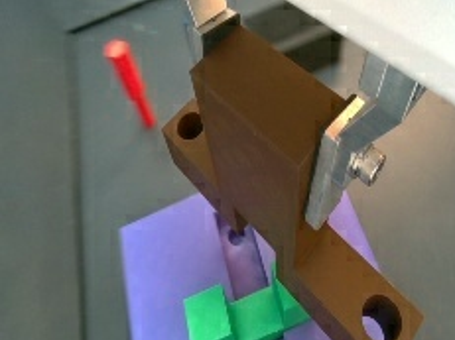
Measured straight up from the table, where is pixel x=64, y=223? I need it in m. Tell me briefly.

Its height is 0.019 metres.

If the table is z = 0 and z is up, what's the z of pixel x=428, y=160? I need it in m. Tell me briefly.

It's 0.000 metres up.

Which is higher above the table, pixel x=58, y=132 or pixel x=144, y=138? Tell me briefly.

It's pixel x=58, y=132.

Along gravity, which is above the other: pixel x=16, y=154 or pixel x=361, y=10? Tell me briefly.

It's pixel x=361, y=10.

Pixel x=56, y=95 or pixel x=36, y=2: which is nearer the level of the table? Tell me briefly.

It's pixel x=56, y=95.

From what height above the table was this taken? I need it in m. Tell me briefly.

The camera is at 0.332 metres.

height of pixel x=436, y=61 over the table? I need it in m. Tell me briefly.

Its height is 0.284 metres.

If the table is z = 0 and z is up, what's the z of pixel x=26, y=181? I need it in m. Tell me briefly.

It's 0.050 metres up.

